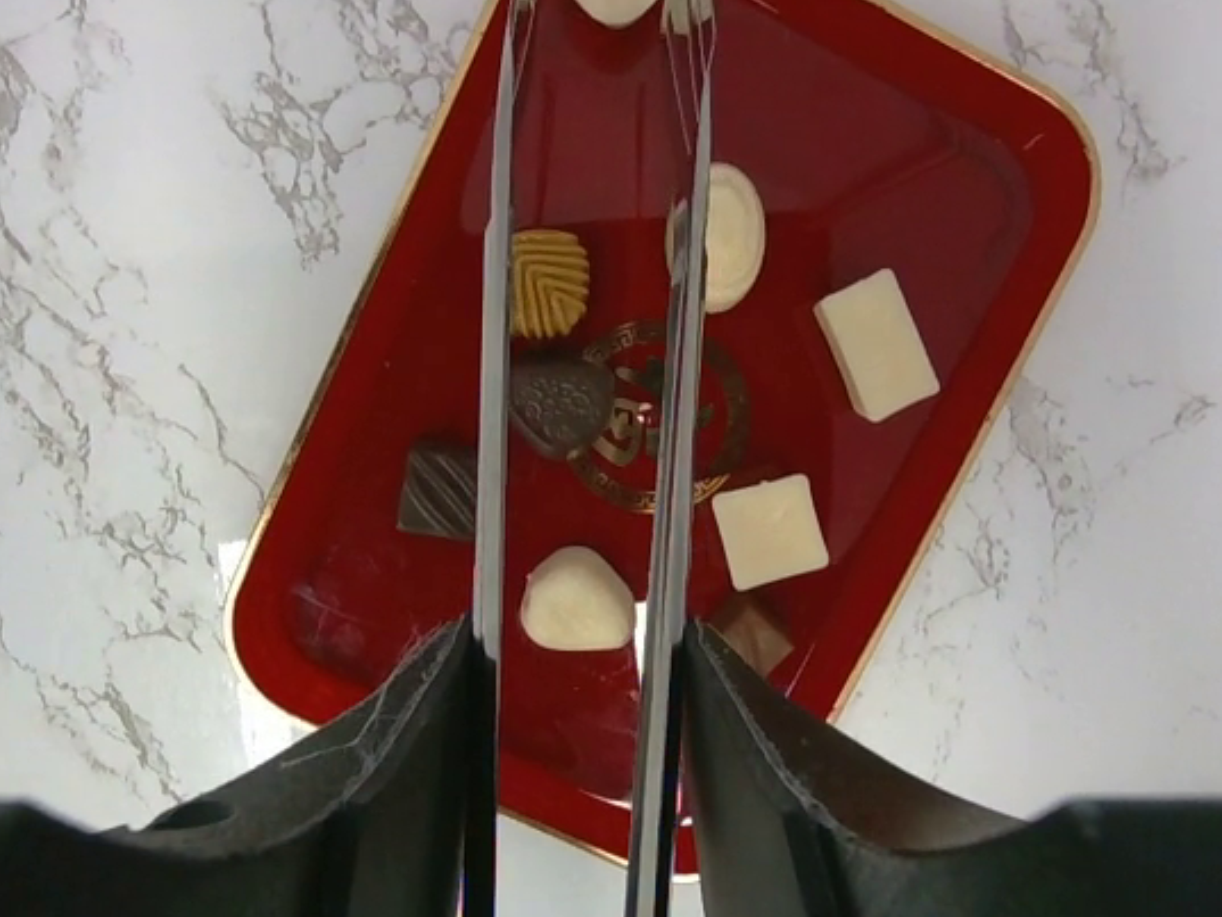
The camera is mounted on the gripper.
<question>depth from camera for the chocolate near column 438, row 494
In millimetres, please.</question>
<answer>242</answer>
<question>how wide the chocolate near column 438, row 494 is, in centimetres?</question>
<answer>1.9</answer>
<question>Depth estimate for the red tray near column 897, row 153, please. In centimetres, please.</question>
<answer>24.7</answer>
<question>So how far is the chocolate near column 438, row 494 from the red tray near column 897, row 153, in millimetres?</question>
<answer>159</answer>
